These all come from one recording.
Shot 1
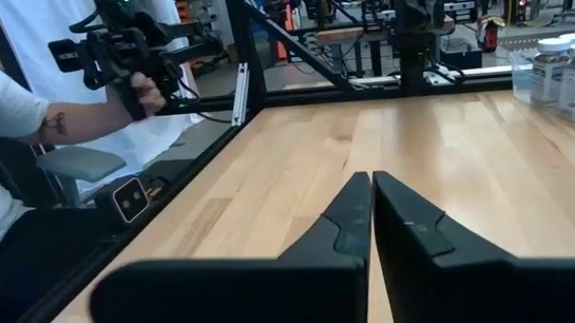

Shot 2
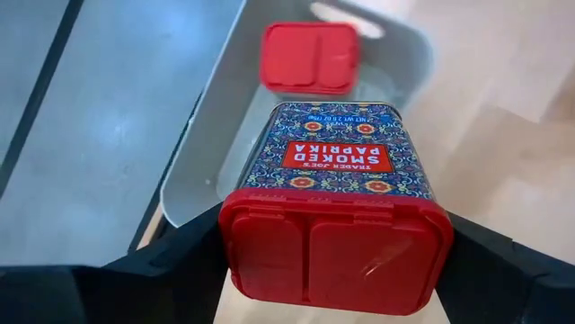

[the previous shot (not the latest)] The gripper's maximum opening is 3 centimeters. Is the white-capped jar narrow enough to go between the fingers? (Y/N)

N.

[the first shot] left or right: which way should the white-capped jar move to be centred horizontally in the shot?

left

